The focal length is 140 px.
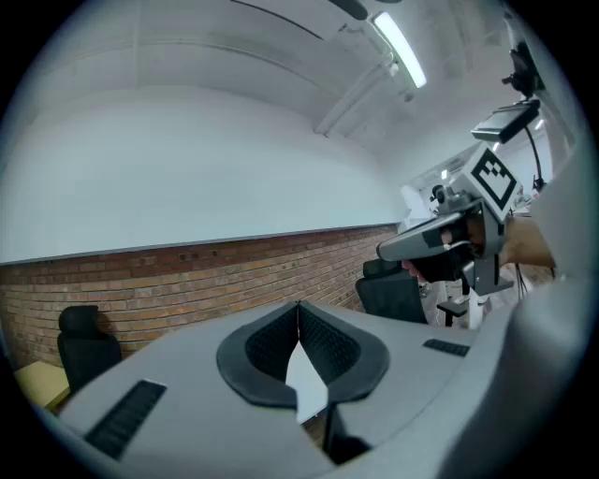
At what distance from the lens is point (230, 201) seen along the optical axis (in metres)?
0.764

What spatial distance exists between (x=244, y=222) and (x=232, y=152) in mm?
533

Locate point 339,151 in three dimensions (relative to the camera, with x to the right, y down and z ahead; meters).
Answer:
(0.585, -1.219, 1.779)

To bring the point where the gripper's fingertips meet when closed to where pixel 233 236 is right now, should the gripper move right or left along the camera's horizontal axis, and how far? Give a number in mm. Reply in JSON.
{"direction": "left", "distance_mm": 358}

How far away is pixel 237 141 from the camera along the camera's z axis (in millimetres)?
901

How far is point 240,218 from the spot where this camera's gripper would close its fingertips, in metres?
0.760

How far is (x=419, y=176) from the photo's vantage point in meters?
2.206

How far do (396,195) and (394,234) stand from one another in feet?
2.992

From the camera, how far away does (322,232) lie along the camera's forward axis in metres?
1.298

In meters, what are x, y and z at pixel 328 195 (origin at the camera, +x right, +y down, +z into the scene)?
(0.293, -0.389, 1.291)

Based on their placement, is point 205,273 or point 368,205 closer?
point 205,273

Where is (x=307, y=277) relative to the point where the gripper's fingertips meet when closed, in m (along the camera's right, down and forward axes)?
(0.065, 0.263, 0.959)

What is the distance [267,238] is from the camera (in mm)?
982

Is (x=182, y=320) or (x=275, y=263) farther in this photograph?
(x=275, y=263)

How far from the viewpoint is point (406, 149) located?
2210mm

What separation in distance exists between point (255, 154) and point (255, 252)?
0.728 meters

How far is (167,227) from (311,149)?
1.475m

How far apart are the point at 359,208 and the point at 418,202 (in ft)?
9.991

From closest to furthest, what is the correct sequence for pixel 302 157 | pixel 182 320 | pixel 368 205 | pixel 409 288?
pixel 182 320 < pixel 409 288 < pixel 302 157 < pixel 368 205

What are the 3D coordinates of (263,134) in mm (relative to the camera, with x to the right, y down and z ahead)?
(-307, -914, 1073)

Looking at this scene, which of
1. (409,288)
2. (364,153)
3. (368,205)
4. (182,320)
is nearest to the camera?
(182,320)

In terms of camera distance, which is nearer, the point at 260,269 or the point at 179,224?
the point at 179,224

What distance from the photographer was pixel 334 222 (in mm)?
1224

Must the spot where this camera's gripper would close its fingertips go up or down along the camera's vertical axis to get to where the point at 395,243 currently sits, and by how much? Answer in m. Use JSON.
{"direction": "up", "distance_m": 0.045}

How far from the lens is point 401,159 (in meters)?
2.365

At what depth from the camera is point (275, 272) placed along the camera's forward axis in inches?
37.11

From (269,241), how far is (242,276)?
0.299 meters
